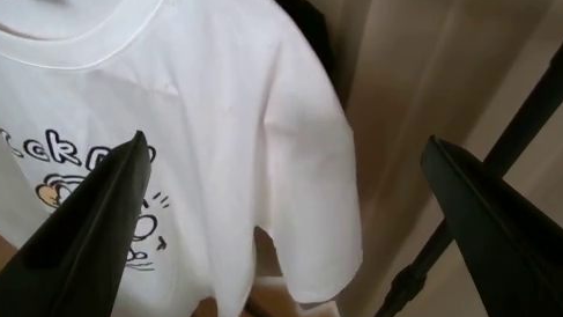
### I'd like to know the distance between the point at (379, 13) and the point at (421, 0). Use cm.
5.6 centimeters

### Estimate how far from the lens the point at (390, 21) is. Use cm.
49.3 centimeters from the camera.

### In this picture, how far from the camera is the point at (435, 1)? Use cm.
It's 44.3 centimeters away.

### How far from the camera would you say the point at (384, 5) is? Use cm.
Its depth is about 48.5 centimeters.

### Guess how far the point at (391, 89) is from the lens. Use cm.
55.5 centimeters, roughly.

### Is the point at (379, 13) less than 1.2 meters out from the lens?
yep

